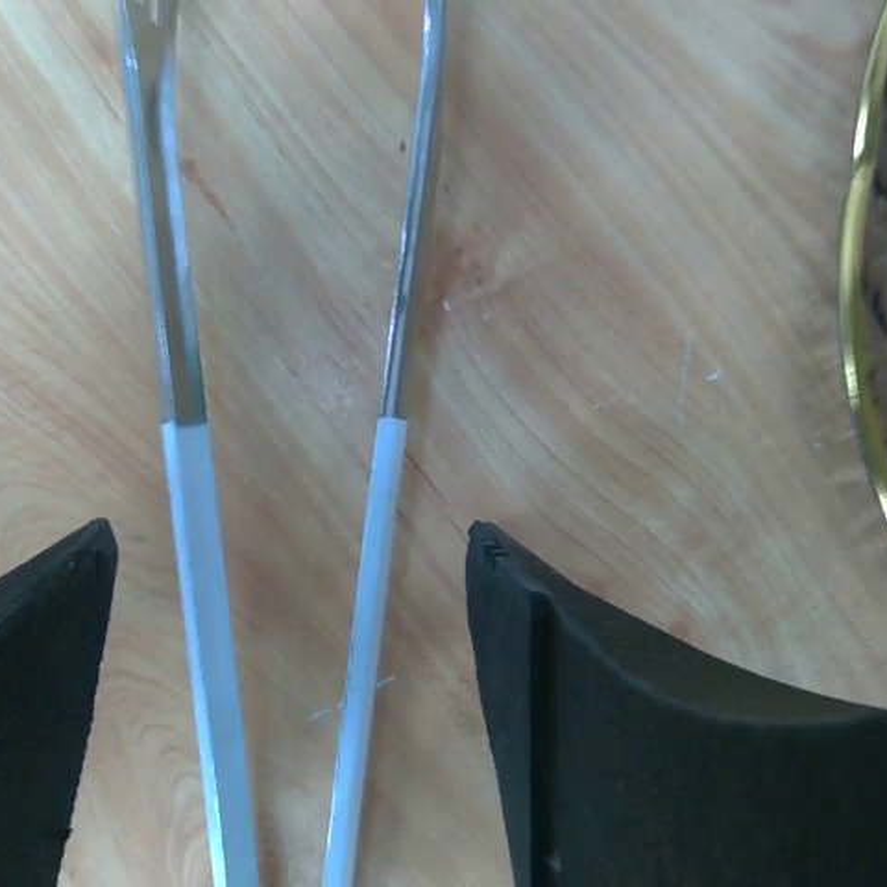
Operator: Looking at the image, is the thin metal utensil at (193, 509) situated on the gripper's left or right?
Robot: Looks like left.
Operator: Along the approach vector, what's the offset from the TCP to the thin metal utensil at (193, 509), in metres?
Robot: Still 0.025 m.
